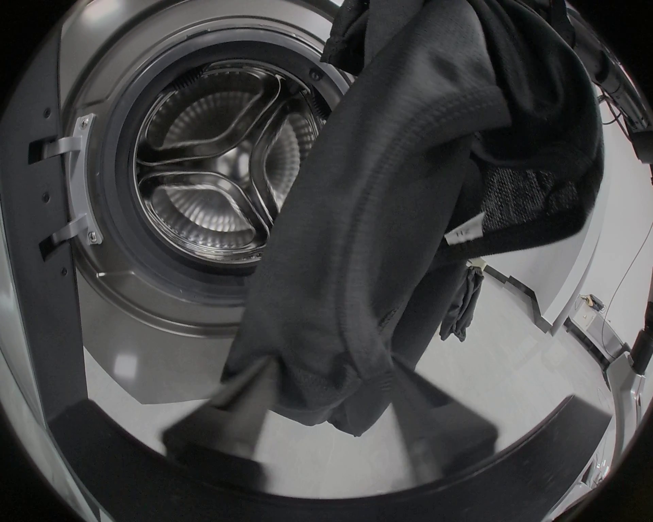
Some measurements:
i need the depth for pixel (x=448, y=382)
It's about 46.2 cm away.

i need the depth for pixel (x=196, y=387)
It's about 26.0 cm away.

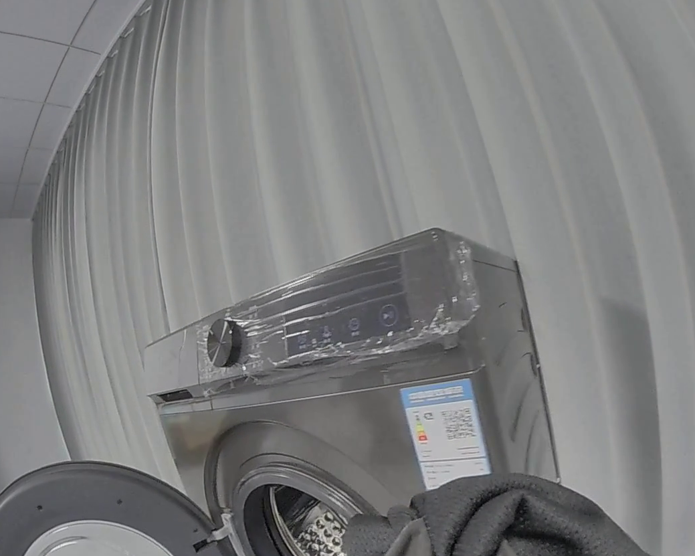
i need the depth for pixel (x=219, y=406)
It's about 46.7 cm away.

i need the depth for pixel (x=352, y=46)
It's about 99.5 cm away.

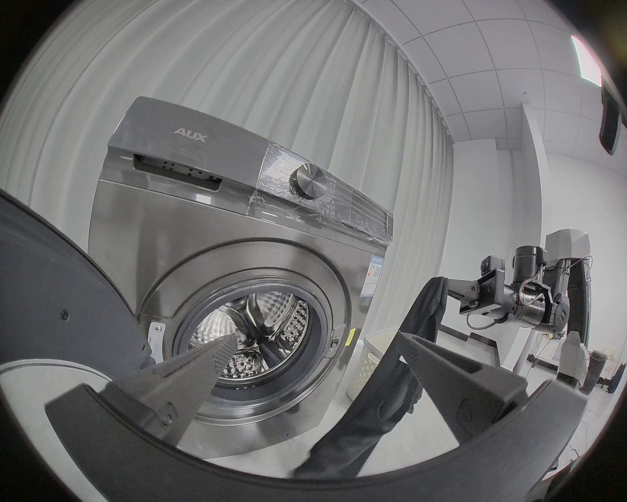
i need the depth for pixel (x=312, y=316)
It's about 38.0 cm away.

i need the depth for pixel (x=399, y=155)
It's about 110.6 cm away.

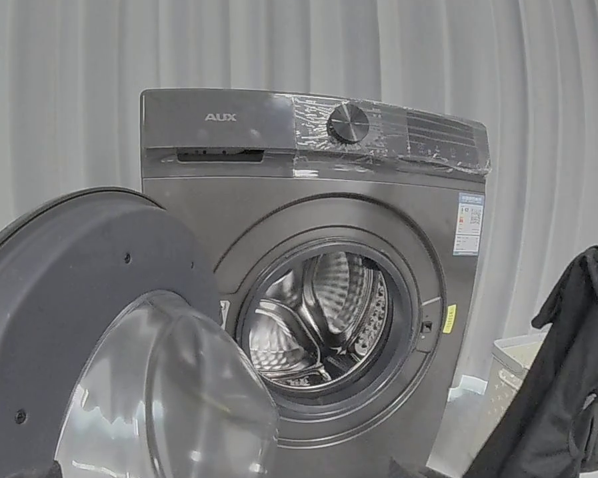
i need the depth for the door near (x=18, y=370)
It's about 12.0 cm away.

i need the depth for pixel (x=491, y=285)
It's about 126.0 cm away.

